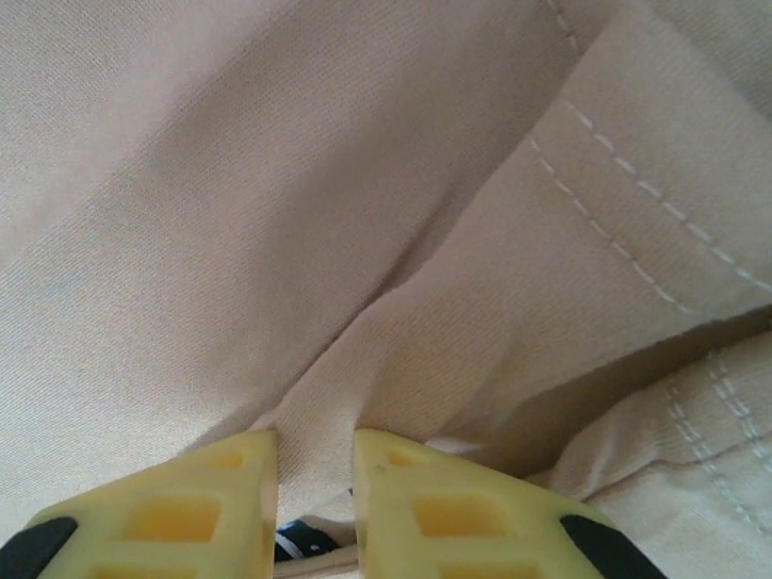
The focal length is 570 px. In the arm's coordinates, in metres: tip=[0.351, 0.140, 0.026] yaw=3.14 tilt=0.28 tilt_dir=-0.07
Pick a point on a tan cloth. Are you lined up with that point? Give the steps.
Tan cloth: pixel (208, 160)
Going straight down, the gripper lands at: (321, 440)
Offset right in the picture ≈ -0.020 m
Offset up in the picture ≈ 0.046 m
Picture right, in the arm's axes = (cos(yaw), sin(yaw)) = (cos(3.14), sin(3.14)) = (-1.000, 0.002)
Picture up, in the arm's axes = (-sin(yaw), cos(yaw)) = (-0.002, -1.000)
Move = offset right * picture right + offset up * picture up = -0.020 * (-1.000, 0.002) + 0.046 * (-0.002, -1.000) = (0.020, -0.046) m
Goal = tip + move = (0.351, 0.140) + (0.020, -0.046) = (0.371, 0.094) m
Length of the move = sqrt(0.020^2 + (-0.046)^2) = 0.050 m
Lined up (within 0.02 m)? 0.050 >= 0.02, so no
